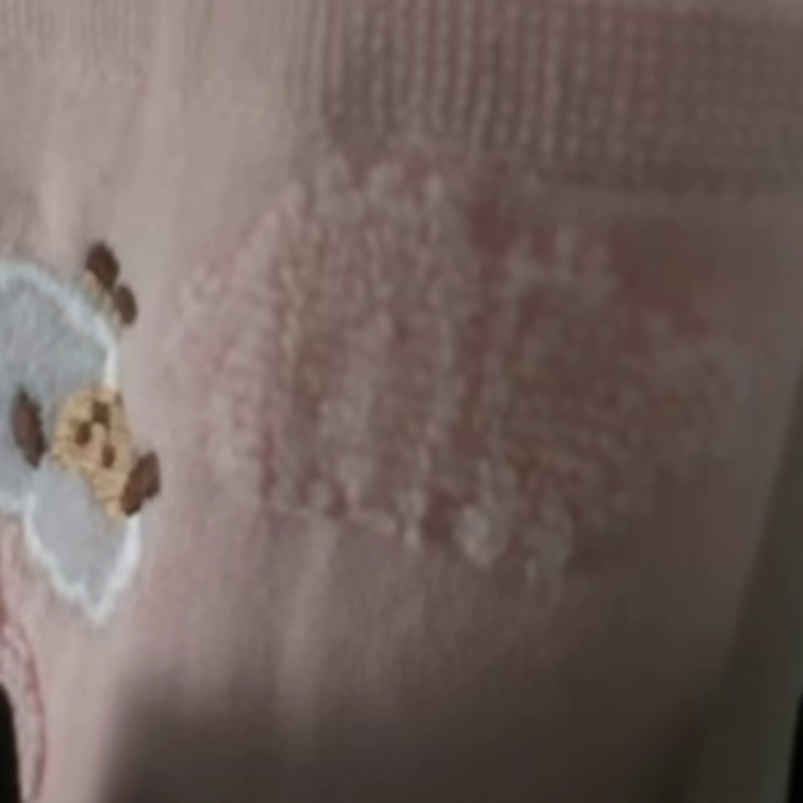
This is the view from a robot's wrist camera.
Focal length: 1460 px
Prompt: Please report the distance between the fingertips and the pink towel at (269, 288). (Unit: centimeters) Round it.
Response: 4

